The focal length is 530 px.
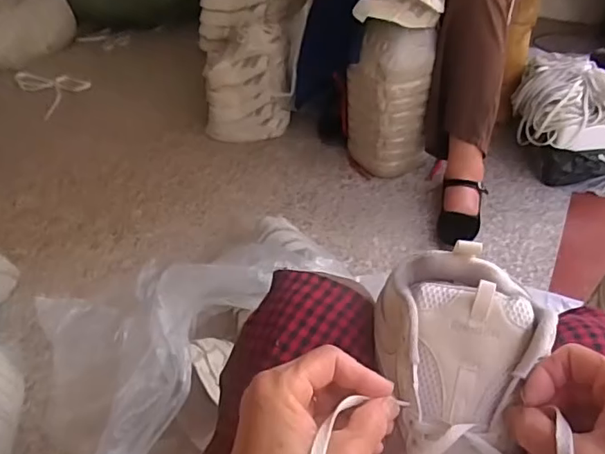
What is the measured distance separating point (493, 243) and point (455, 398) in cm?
80.0

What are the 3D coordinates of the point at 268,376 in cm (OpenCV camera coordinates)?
(-1.8, 8.3, 29.4)

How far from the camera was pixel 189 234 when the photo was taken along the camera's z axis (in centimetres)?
114.5

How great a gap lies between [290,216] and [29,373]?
55.9cm

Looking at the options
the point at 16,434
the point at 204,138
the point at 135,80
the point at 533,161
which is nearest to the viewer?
the point at 16,434

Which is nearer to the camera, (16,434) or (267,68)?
(16,434)

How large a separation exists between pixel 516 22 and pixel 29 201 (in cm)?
116.5

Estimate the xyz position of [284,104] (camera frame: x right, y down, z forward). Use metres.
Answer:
(-0.039, -0.297, 1.329)

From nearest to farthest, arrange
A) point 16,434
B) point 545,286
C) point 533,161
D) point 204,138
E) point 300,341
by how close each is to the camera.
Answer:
point 300,341
point 16,434
point 545,286
point 533,161
point 204,138

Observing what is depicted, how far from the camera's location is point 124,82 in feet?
5.55

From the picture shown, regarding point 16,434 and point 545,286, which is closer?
point 16,434

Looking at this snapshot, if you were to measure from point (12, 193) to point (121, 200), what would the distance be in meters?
0.25

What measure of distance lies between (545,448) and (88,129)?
1461mm

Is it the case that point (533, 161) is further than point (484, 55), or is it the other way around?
point (533, 161)

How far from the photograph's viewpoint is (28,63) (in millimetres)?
1788

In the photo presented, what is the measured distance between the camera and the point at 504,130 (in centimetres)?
127.9

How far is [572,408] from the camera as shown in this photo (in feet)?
0.99

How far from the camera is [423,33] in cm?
103.6

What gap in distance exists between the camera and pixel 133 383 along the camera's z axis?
65.2 centimetres

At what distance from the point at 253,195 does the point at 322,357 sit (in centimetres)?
94.6

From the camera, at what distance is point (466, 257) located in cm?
35.5

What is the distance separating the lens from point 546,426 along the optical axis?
272 millimetres

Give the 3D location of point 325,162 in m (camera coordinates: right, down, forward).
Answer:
(0.060, -0.154, 1.296)
